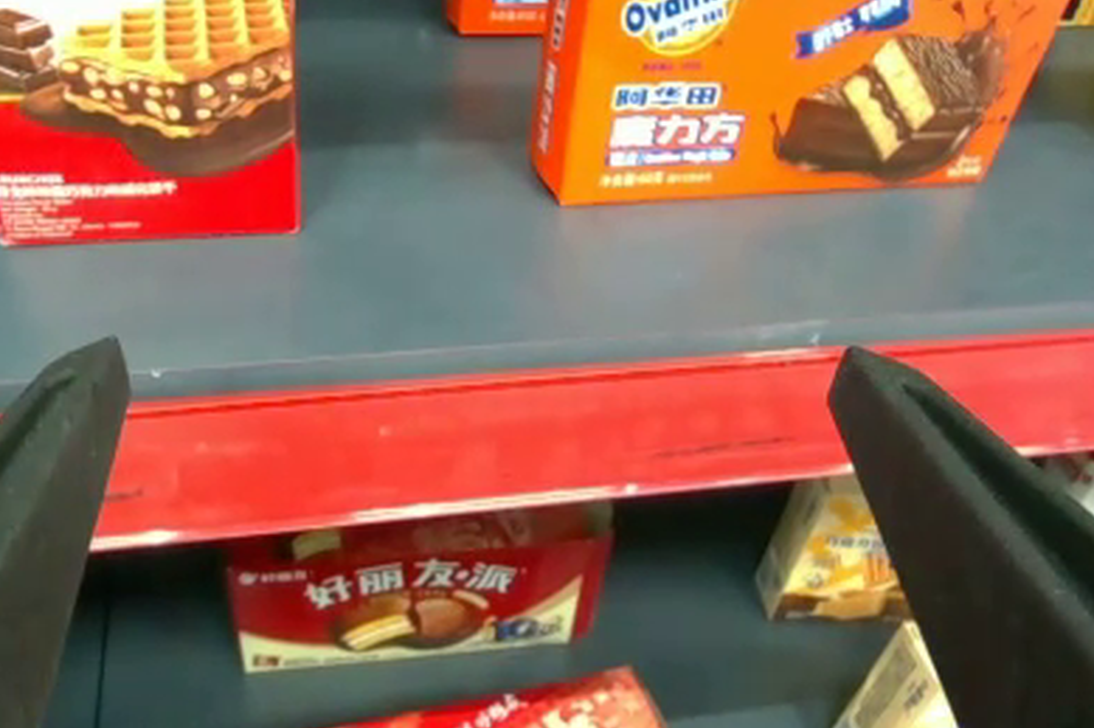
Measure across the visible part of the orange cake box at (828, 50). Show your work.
Actual size ≈ 17.3 cm
Endpoints: (547, 50), (1044, 50)
Size in pixels = 1044 − 547 = 497 px
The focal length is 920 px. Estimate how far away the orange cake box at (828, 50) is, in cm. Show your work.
Distance = focal length × actual size ÷ size in pixels = 920 × 17.3 ÷ 497 = 32.0 cm
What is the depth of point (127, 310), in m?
0.268
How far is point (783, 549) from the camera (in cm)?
67.8
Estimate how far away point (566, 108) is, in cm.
30.6
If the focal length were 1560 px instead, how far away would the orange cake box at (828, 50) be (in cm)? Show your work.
Distance = focal length × actual size ÷ size in pixels = 1560 × 17.3 ÷ 497 = 54.3 cm
